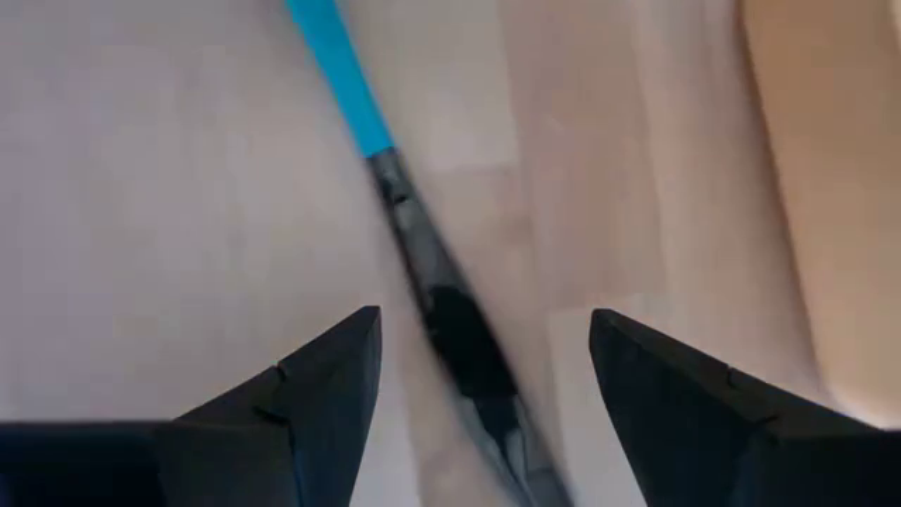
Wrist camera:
Give the fingertip-relative position of the blue handle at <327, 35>, gripper frame. [mm]
45 left, 68 up, 45 forward

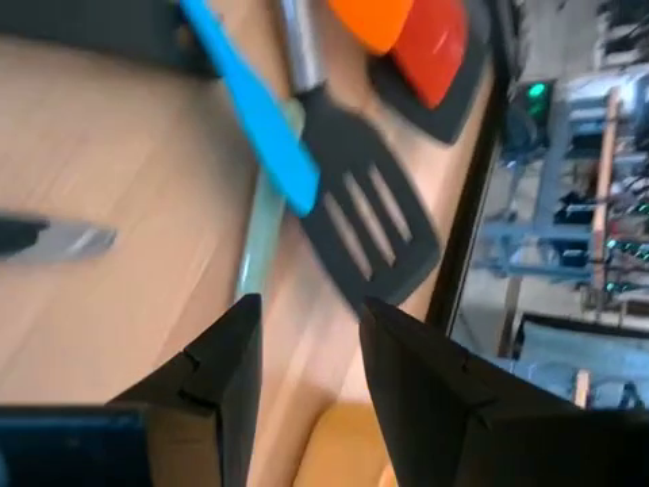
Give the fingertip-relative position of the slim blue utensil at <287, 163>, gripper frame. [mm]
6 left, 21 up, 93 forward

